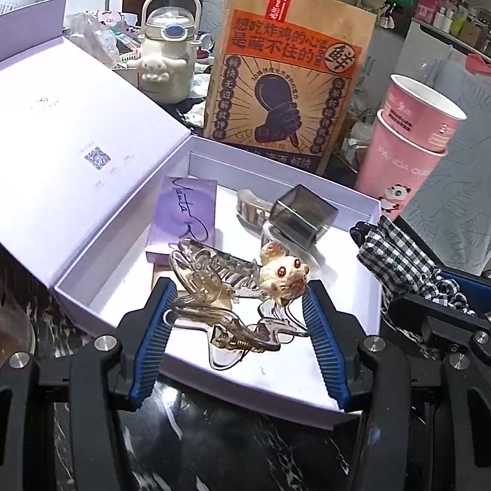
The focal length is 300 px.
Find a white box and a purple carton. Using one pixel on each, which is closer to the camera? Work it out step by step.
White box: pixel (4, 103), depth ≈ 20.5 cm
Purple carton: pixel (187, 200), depth ≈ 25.0 cm
Comparison: 20.5 < 25.0
Answer: white box
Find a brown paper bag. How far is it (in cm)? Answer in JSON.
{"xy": [291, 49], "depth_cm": 26.5}
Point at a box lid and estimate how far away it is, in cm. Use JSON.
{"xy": [42, 140], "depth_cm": 21.5}
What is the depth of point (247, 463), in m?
0.16
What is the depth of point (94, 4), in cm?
69.0
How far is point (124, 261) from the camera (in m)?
0.26
